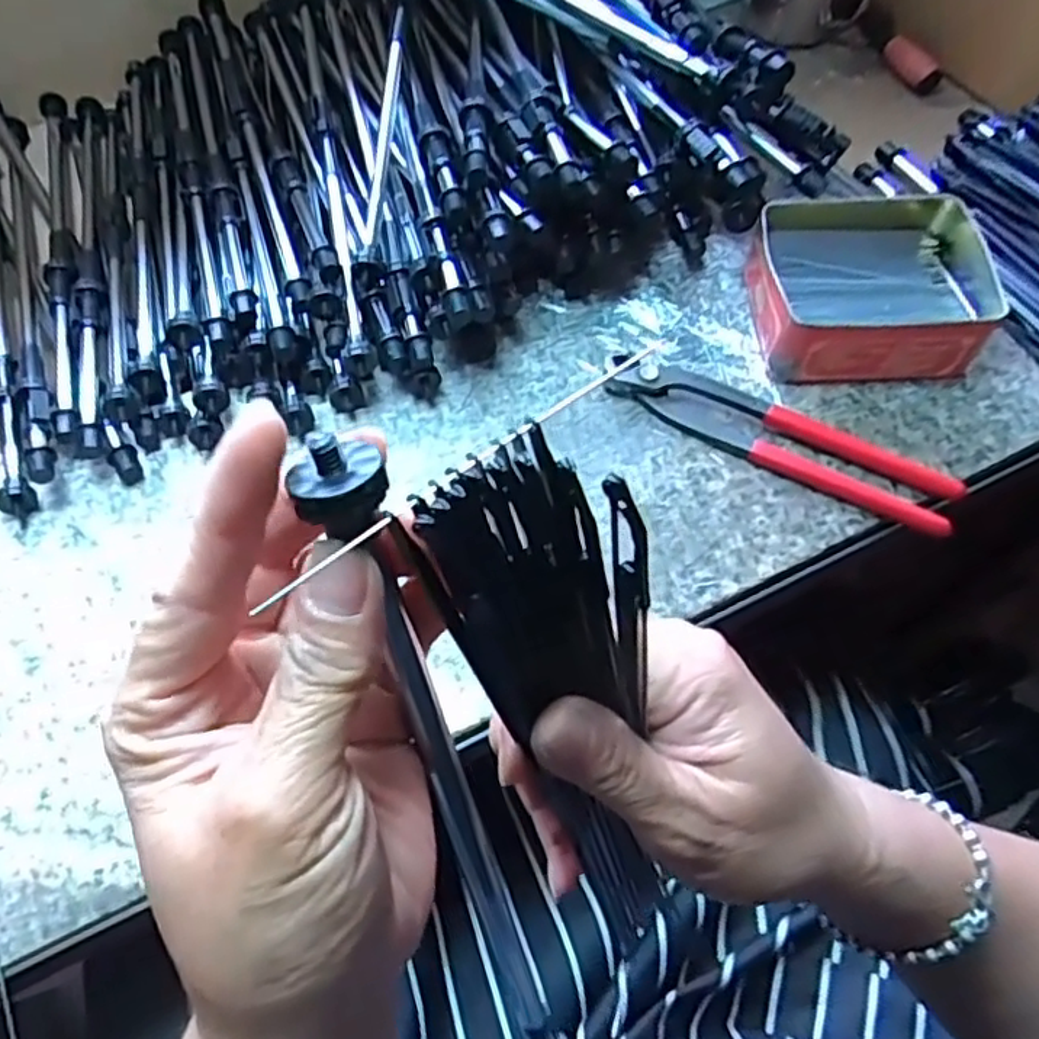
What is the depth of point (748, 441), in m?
0.434
